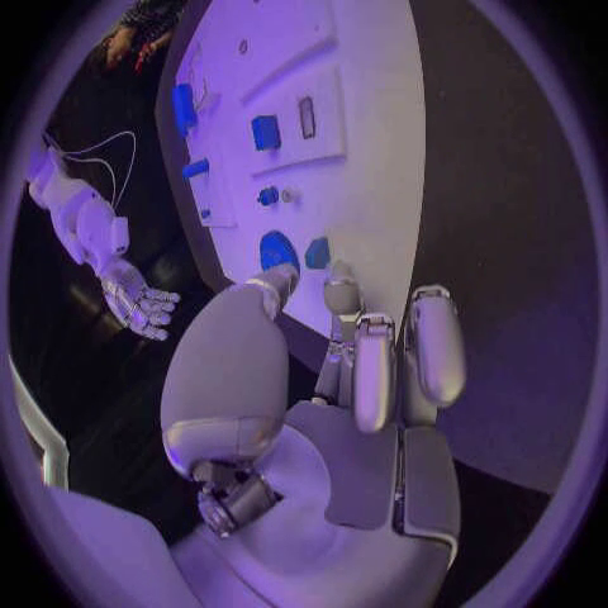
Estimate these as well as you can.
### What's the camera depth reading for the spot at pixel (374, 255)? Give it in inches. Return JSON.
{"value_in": 5.0}

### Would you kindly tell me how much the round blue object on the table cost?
I can't tell from the photo.

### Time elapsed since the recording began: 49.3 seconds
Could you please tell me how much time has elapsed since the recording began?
49.3 seconds

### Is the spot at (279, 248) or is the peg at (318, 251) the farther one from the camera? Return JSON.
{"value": "spot at (279, 248)"}

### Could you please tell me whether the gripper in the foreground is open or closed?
It appears to be open, with visible gaps between its fingers.

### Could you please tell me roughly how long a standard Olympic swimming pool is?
50 metres

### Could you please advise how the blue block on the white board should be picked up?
Grip it gently by two opposite sides and lift it straight up.

